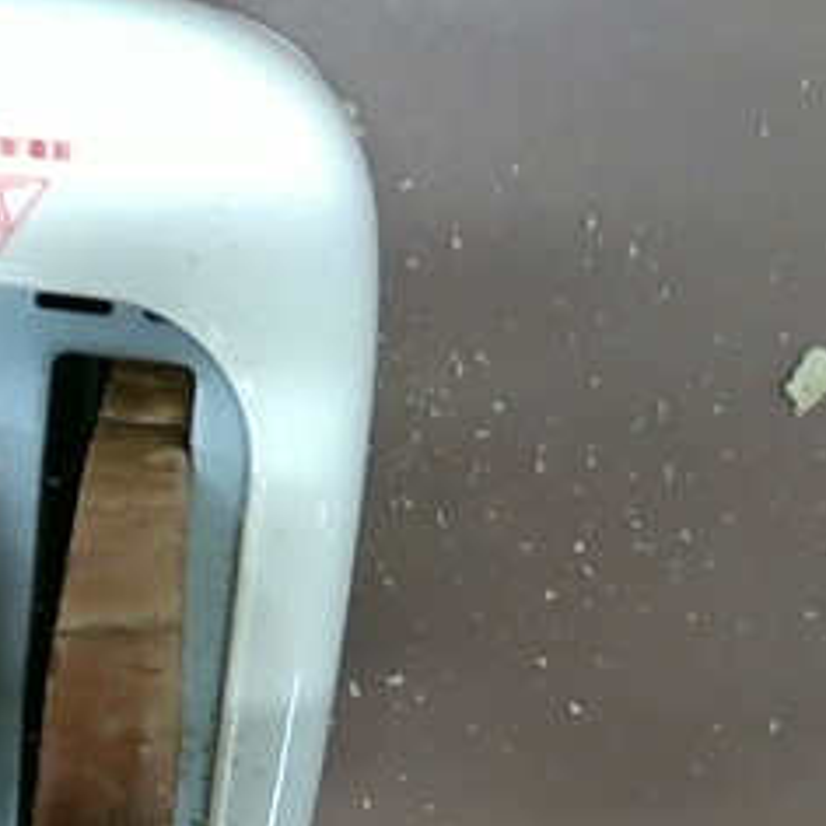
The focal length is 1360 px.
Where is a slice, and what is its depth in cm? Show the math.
Position in the image: (106, 785)
Endpoints: (36, 772), (175, 788)
Apparent size = sqrt((175 - 36)**2 + (788 - 772)**2) = 140 px
True size ~ 1.8 cm
Depth = focal length * true size / apparent size = 1360 * 1.8 / 140 = 17.5 cm
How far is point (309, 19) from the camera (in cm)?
36.9
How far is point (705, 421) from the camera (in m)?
0.402
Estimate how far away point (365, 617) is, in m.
0.417
